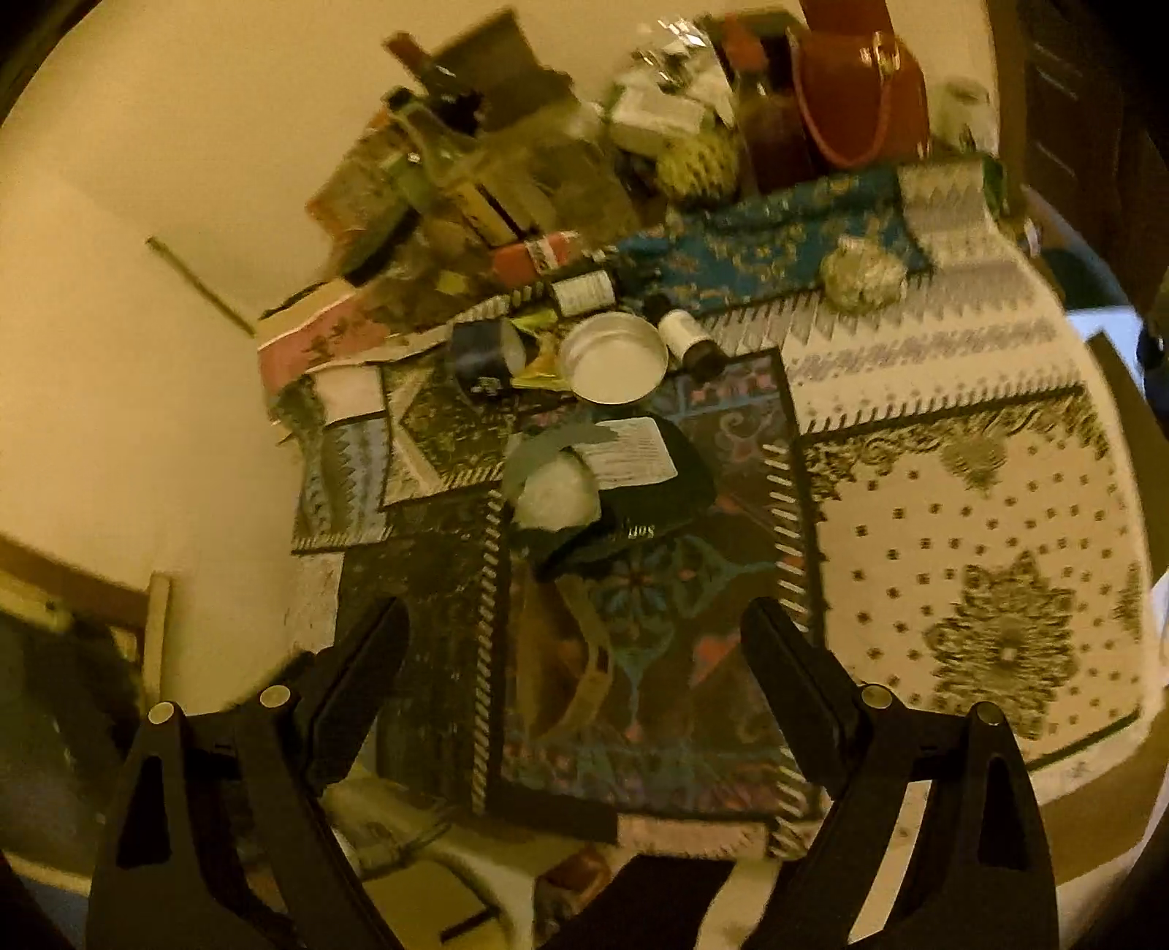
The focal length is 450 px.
Q1. The cloth at column 658, row 585 won't move. To reach it, does the small bottle go up or down in the image? Format: JSON
A1. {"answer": "down"}

Q2. In the picture, does the path from the yellow scrap to the cloth at column 658, row 585 go down or up? Format: JSON
A2. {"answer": "down"}

Q3. Compared with the crumpled dark packet, is the yellow scrap closer to the camera or farther from it? Format: JSON
A3. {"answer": "farther"}

Q4. In the robot's view, is the round metal lid wider than 10 cm? Format: JSON
A4. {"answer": false}

Q5. To land on the crumpled dark packet, should the small bottle move up or down on screen? Format: JSON
A5. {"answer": "down"}

Q6. In the image, should the cloth at column 658, row 585 move up or down to reach the round metal lid? Format: JSON
A6. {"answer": "up"}

